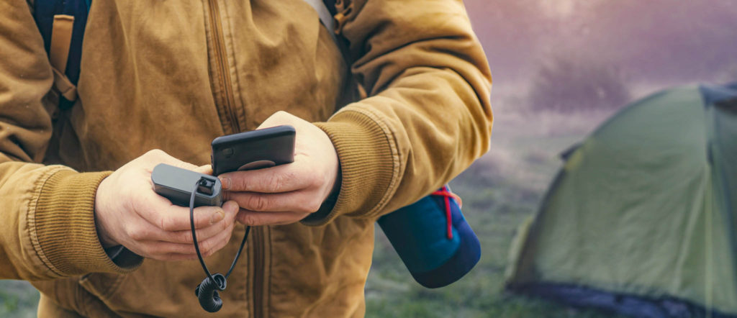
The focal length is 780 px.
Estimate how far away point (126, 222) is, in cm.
73.6
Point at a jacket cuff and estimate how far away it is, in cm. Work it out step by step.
Pixel: (359, 165)
Opposite edges: (355, 216), (365, 113)
Size in the image = √((365 - 355)² + (216 - 113)²) = 103 px
True size ≈ 11.1 cm
Depth = focal length × true size / size in the image = 780 × 11.1 / 103 = 84.1 cm
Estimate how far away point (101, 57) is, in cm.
87.6
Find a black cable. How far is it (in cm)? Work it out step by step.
Pixel: (211, 280)
Opposite edges: (200, 180), (216, 311)
Size in the image = √((216 - 200)² + (311 - 180)²) = 132 px
True size ≈ 13.5 cm
Depth = focal length × true size / size in the image = 780 × 13.5 / 132 = 79.8 cm
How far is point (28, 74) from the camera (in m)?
0.841
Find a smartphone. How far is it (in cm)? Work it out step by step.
Pixel: (252, 150)
Opposite edges: (211, 158), (294, 141)
Size in the image = √((294 - 211)² + (158 - 141)²) = 85 px
True size ≈ 7.9 cm
Depth = focal length × true size / size in the image = 780 × 7.9 / 85 = 72.5 cm
